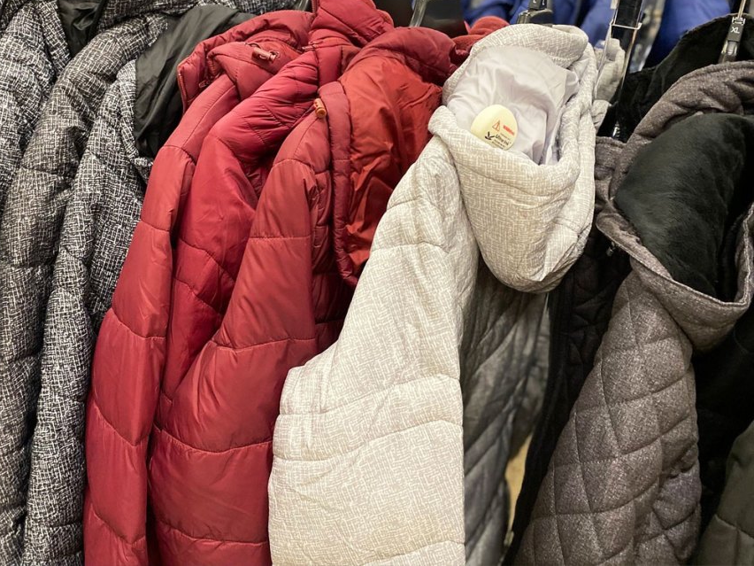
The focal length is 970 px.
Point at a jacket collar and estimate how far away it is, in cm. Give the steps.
Position in the image: (234, 52)
Edges: (179, 81), (312, 15)
Size in the image = sqrt((312 - 179)**2 + (81 - 15)**2) = 148 px
Real size ~ 19.9 cm
Distance = focal length * real size / size in the image = 970 * 19.9 / 148 = 130.4 cm
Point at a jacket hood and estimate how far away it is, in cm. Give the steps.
Position in the image: (520, 177)
Edges: (524, 290), (533, 25)
Size in the image = sqrt((533 - 524)**2 + (290 - 25)**2) = 265 px
Real size ~ 31.4 cm
Distance = focal length * real size / size in the image = 970 * 31.4 / 265 = 114.9 cm
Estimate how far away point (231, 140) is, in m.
1.176
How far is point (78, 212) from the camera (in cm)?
125.1
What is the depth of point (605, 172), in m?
1.263
